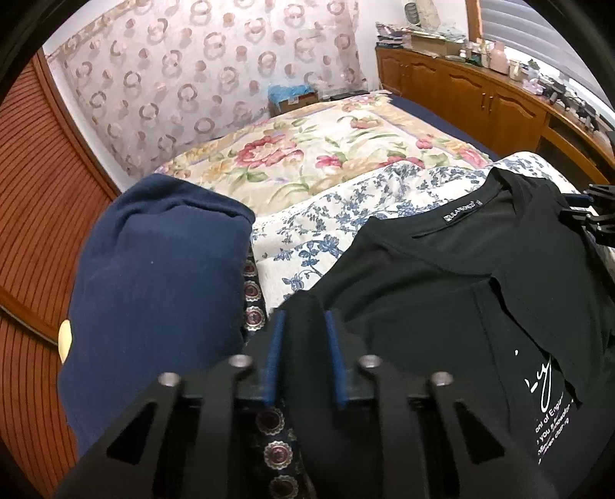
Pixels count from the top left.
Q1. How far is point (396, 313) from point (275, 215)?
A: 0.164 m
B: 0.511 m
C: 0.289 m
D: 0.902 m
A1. B

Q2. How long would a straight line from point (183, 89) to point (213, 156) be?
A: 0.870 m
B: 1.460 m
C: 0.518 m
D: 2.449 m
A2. A

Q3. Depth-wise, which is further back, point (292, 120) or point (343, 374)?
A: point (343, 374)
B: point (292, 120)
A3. B

